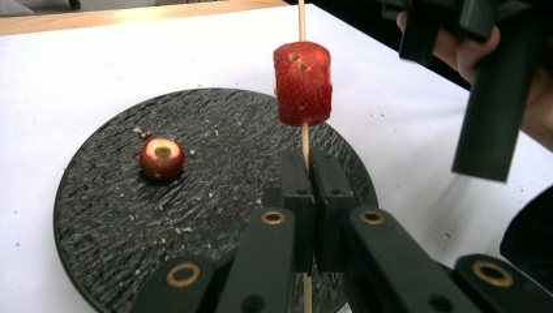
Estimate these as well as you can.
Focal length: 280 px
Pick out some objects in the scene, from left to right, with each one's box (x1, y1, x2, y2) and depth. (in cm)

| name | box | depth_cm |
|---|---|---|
| round black plate | [53, 89, 376, 312] | 16.2 |
| red fruit piece | [140, 138, 185, 181] | 18.7 |
| red fruit piece | [274, 42, 333, 127] | 9.5 |

